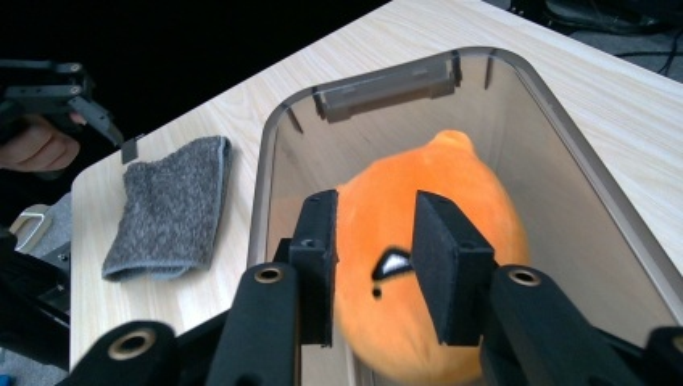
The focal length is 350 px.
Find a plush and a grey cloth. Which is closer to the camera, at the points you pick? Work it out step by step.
Plush: pixel (382, 320), depth ≈ 16.8 cm
Grey cloth: pixel (161, 245), depth ≈ 31.2 cm
Depths: 16.8 < 31.2
Answer: plush
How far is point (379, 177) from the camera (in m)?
0.21
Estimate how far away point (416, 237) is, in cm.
10.8
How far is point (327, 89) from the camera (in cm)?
23.4
